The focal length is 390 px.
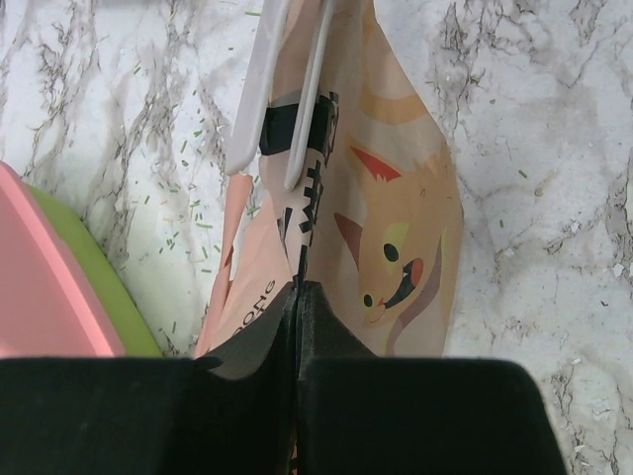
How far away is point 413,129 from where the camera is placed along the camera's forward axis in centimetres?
19.6

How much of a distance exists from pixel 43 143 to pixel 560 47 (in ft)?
1.58

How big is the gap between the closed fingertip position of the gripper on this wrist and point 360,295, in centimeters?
3.6

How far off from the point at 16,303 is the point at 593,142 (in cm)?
39.4

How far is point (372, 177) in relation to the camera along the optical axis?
0.580ft

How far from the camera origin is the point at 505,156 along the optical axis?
28.1 cm

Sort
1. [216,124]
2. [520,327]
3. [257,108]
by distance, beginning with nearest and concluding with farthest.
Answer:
[257,108] → [520,327] → [216,124]

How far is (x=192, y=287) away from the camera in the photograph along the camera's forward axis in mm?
335

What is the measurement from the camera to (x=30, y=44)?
0.42m

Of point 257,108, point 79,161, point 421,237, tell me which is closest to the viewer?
point 257,108

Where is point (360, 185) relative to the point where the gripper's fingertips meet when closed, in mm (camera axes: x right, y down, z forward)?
(25, -44, 23)

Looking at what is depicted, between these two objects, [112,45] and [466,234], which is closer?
[466,234]

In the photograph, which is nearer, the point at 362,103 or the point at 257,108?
the point at 257,108

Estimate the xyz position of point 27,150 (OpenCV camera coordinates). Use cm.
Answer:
(-30.9, -9.7, 40.4)

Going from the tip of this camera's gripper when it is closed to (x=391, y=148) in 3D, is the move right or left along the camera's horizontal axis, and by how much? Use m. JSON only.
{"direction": "right", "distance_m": 0.041}

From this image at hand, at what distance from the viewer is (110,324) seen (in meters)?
0.26

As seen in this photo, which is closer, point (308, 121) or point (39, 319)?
point (308, 121)

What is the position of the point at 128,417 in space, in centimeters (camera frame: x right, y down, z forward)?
(-1.5, 1.4, 3.0)

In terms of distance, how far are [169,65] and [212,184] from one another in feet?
0.43

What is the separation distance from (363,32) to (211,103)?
0.22m

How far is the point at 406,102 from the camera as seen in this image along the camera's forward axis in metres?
0.20

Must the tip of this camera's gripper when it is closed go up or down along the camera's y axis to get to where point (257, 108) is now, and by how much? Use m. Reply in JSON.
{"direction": "up", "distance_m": 0.058}

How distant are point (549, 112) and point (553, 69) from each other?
32 mm

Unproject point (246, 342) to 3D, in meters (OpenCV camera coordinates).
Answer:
(-0.016, 0.022, 0.087)

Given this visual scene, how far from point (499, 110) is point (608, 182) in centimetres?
8.9

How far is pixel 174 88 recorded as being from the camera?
0.36 m

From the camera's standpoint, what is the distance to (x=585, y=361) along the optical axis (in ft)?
0.83
